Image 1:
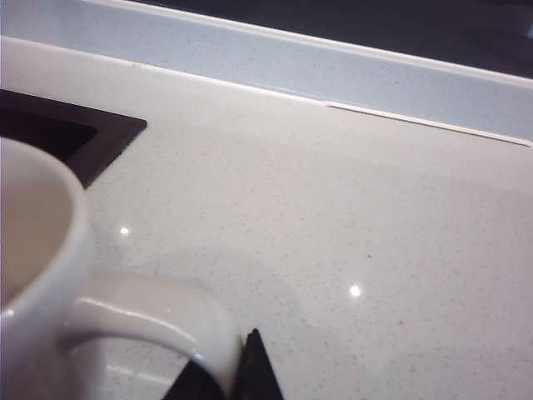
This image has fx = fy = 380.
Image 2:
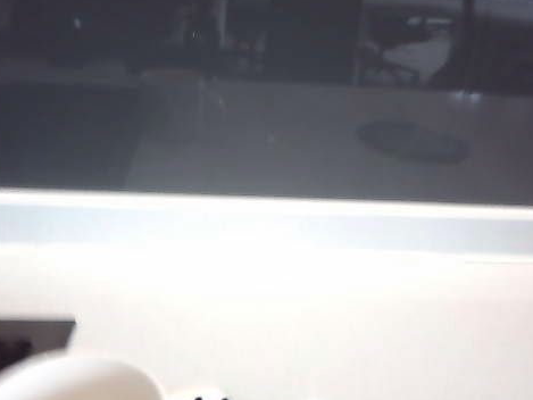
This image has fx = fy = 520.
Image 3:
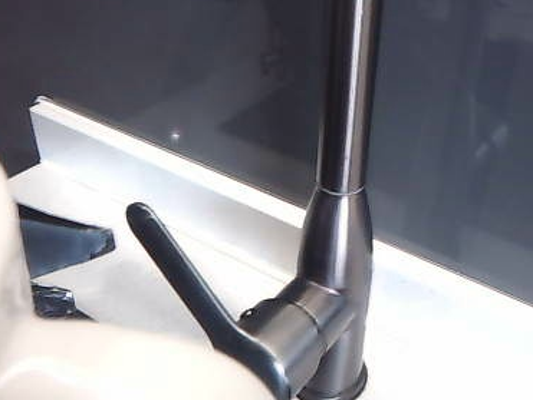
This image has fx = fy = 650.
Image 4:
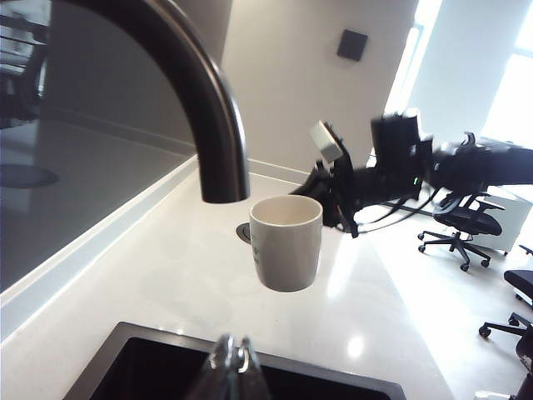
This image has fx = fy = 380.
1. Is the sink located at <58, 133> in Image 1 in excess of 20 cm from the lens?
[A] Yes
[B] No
[A]
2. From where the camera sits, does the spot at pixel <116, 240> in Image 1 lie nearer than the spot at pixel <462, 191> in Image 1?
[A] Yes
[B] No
[A]
